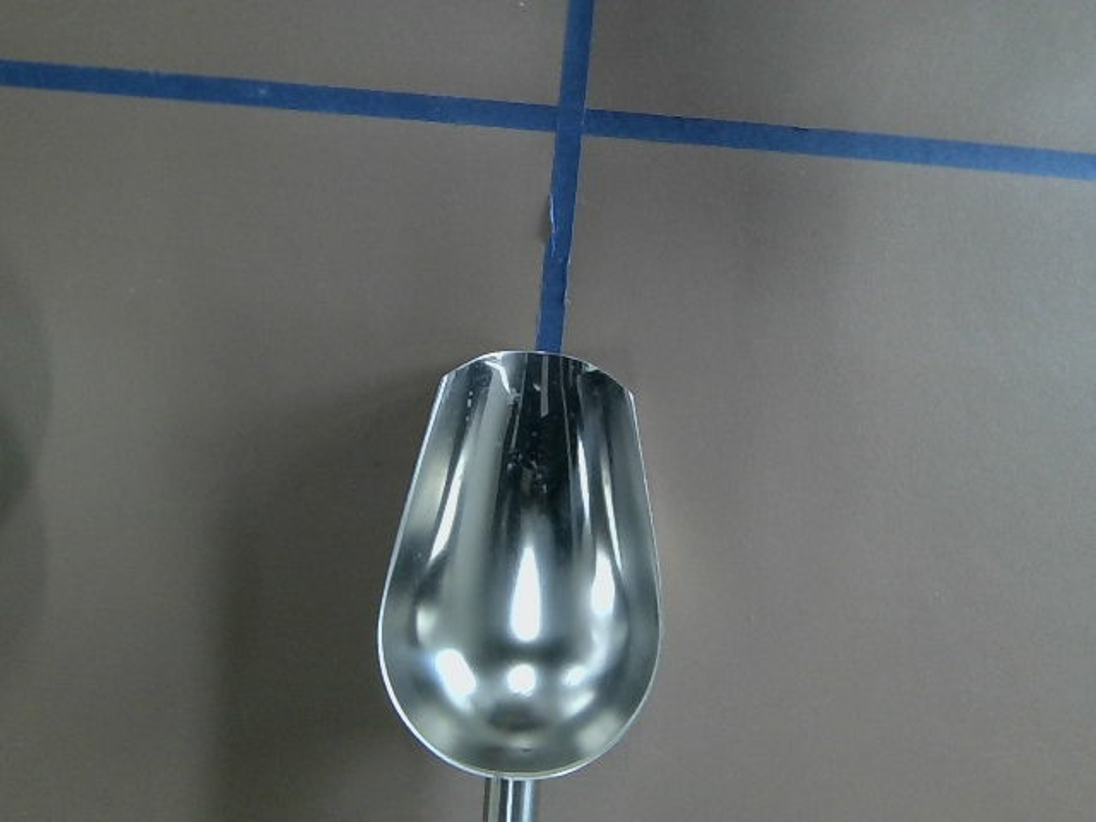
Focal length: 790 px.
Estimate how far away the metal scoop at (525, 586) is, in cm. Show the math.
True size ≈ 9.8 cm
Edge pixels: (386, 586), (658, 586)
Apparent size = 658 - 386 = 272 px
Distance = focal length · true size / apparent size = 790 · 9.8 / 272 = 28.5 cm
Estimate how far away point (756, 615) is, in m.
0.31
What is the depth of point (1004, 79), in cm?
30.3
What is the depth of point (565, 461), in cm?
29.4
